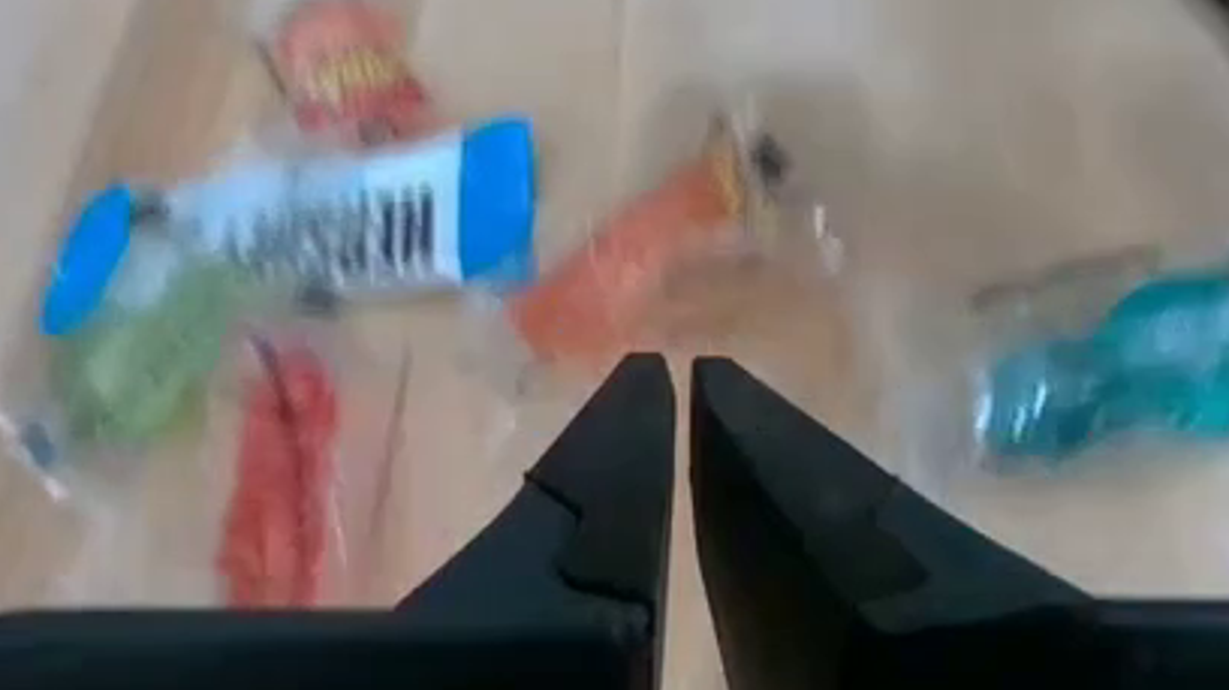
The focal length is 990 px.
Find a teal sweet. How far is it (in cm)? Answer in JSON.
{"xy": [1197, 360], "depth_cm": 13.7}
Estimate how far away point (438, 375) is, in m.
0.165
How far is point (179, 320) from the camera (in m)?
0.172
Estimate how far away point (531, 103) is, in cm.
19.5
